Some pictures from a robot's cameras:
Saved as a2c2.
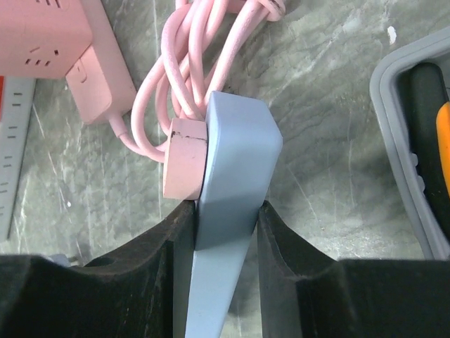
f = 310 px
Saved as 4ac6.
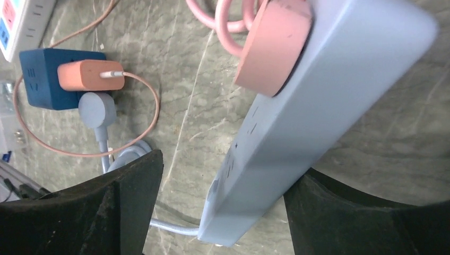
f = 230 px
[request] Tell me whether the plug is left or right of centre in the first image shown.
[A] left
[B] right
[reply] [A]
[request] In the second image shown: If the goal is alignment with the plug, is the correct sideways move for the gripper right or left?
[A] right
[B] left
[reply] [B]
